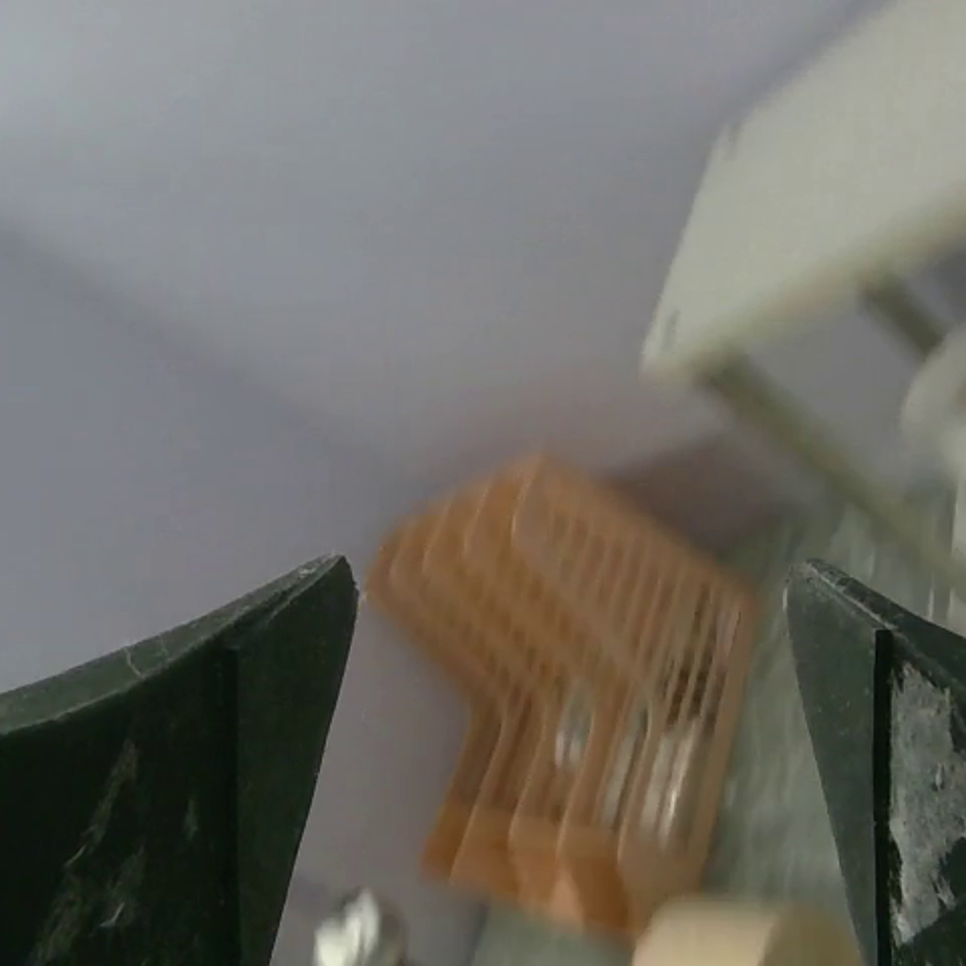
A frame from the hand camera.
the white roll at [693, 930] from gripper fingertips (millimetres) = 444
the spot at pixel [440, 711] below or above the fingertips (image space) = below
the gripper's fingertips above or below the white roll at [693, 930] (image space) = above
